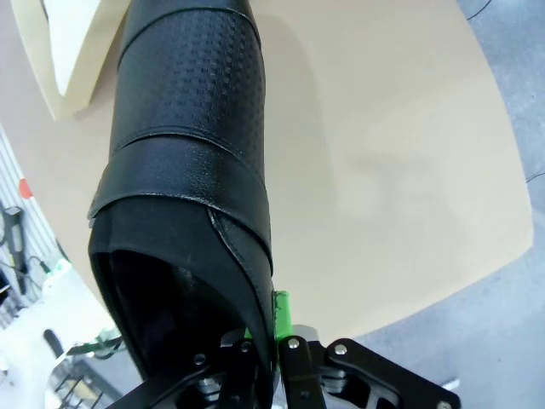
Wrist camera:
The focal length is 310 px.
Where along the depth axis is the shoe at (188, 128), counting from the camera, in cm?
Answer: 9.7 cm.
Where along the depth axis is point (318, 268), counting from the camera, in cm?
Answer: 33.6 cm.
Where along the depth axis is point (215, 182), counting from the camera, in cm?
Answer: 9.4 cm.
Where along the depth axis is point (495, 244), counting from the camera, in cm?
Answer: 29.8 cm.
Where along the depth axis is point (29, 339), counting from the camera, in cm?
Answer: 38.0 cm.
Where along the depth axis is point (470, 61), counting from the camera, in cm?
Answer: 24.2 cm.
